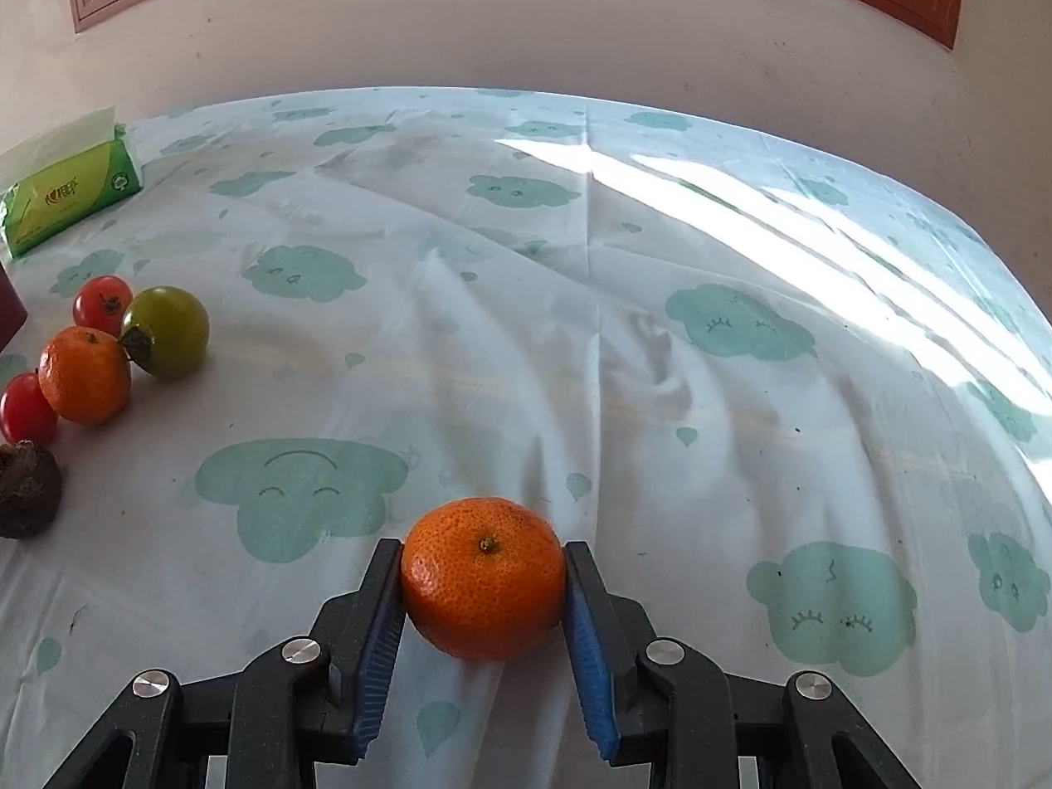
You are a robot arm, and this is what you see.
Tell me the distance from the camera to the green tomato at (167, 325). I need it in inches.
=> 6.3 in.
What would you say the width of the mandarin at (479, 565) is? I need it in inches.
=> 1.4 in.
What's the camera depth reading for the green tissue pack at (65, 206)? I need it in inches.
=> 11.1 in.
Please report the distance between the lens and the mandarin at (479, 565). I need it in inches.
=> 3.9 in.
